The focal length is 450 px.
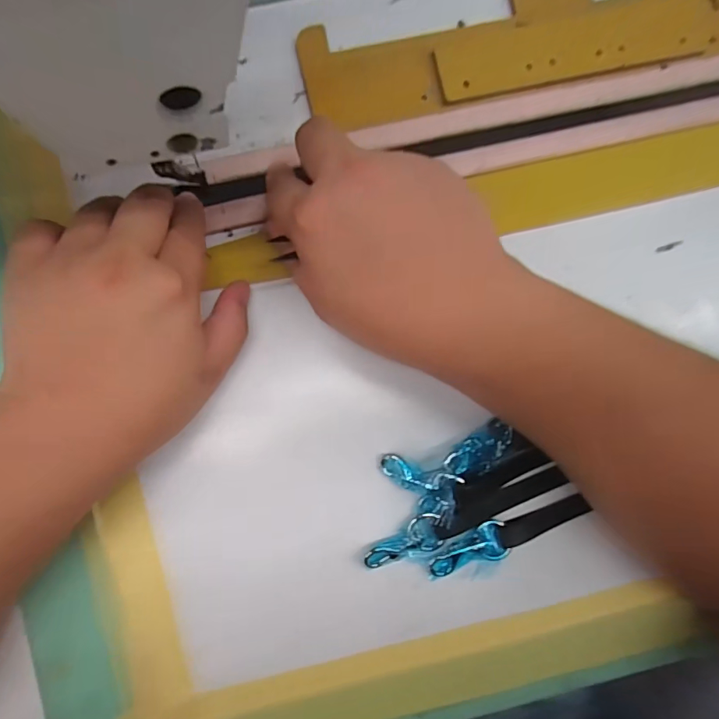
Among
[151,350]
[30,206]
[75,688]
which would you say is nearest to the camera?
[151,350]

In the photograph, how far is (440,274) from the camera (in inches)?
8.21

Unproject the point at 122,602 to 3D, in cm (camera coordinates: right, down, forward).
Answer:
(-13.8, 14.0, 22.9)

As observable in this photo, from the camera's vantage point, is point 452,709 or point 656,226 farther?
point 656,226

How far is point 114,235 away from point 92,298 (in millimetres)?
34

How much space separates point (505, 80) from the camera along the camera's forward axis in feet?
1.003

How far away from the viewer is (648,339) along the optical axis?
22.0 cm

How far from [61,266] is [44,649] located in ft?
0.686

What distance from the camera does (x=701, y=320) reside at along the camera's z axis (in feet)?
1.008

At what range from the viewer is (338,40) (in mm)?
302

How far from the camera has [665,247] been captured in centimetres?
31.3

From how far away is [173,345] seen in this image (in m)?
0.199

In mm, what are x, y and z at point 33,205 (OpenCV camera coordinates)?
(-196, -91, 263)

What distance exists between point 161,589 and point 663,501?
0.863 ft

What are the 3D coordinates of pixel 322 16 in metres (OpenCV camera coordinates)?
(-0.026, -0.204, 0.299)

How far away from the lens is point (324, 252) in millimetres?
208

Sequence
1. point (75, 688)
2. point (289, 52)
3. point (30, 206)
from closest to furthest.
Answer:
point (75, 688) < point (30, 206) < point (289, 52)

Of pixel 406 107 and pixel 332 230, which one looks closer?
pixel 332 230

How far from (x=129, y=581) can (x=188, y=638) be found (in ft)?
0.158

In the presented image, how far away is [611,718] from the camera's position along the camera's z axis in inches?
13.40

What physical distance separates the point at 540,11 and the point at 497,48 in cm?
3.8

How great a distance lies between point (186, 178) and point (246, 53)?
0.304 ft

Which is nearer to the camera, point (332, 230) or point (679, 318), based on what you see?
point (332, 230)
